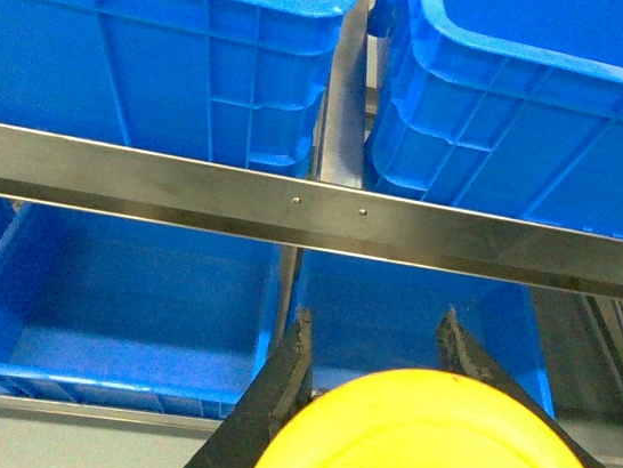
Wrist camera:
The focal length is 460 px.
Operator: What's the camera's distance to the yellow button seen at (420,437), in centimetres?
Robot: 6.2 centimetres
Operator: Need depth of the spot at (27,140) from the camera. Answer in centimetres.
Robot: 35.8 centimetres
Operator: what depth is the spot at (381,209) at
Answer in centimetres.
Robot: 38.3 centimetres
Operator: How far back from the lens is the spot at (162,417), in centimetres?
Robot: 74.4 centimetres
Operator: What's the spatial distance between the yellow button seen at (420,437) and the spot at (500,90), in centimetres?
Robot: 27.8 centimetres
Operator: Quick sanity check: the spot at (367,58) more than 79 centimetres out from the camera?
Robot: no
